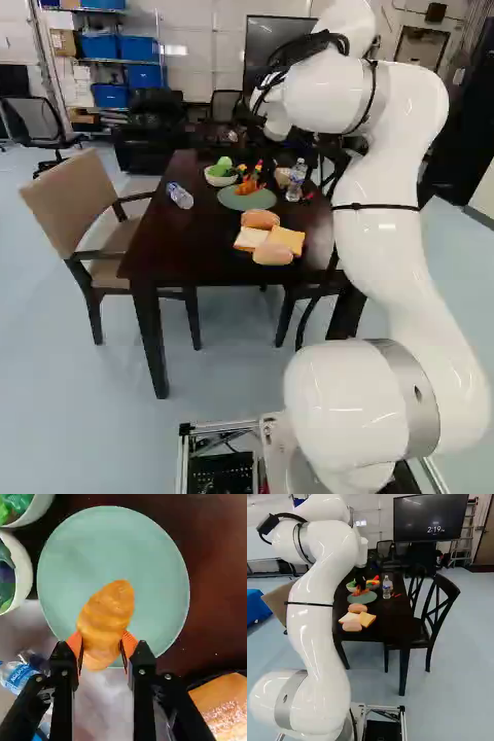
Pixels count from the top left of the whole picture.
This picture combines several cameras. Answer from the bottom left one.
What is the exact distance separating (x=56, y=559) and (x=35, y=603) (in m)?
0.111

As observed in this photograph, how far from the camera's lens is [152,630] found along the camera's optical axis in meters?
0.258

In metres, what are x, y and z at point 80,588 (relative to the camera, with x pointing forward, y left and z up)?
(0.272, 0.074, 0.051)

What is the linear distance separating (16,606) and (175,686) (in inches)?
11.35

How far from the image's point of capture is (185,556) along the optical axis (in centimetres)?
22.3

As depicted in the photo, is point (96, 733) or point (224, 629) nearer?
point (224, 629)

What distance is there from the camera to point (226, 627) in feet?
0.784

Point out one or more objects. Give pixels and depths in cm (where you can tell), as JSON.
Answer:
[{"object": "croissant", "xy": [108, 619]}, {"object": "green plate", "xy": [149, 564], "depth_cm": 23.0}]

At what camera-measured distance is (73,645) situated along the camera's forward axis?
0.155 m

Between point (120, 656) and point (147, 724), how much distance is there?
7.30 inches

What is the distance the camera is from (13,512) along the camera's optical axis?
212 mm

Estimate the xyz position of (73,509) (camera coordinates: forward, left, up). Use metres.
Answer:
(0.238, 0.078, 0.169)

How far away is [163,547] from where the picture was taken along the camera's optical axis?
0.709ft

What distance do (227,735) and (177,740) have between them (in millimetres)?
146

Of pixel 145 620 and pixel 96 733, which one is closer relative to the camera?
pixel 145 620

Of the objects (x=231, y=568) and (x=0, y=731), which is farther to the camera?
(x=231, y=568)

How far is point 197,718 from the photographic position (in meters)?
0.104

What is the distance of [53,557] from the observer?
10.22 inches
